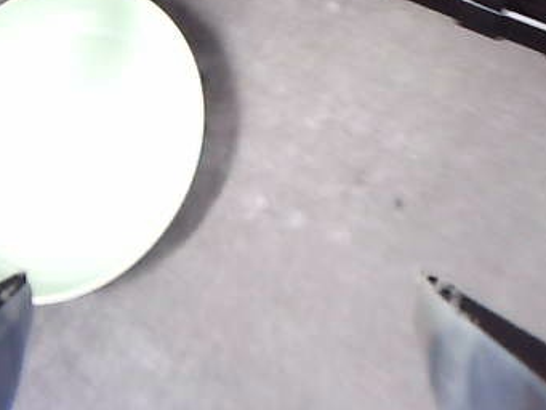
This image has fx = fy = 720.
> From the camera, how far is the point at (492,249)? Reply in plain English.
The camera is 364 millimeters from the point at (492,249).
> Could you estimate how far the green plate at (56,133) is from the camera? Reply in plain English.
451 millimeters, roughly.
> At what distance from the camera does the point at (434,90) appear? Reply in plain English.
Maybe 388 millimeters.
